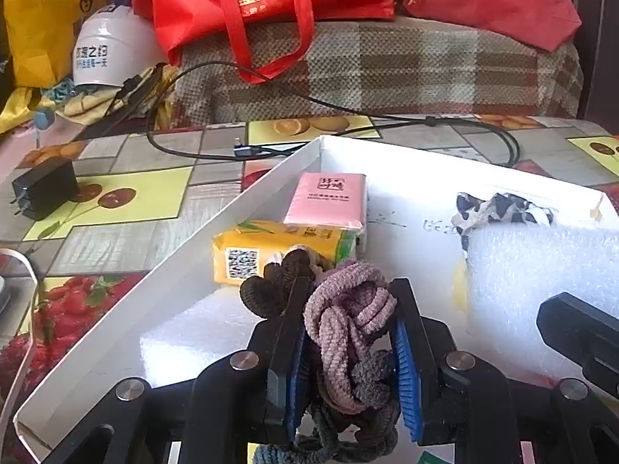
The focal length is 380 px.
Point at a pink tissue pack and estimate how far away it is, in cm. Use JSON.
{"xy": [328, 199], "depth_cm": 24.4}
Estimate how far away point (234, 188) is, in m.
0.326
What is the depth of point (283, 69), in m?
0.513
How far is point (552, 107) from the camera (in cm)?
60.6
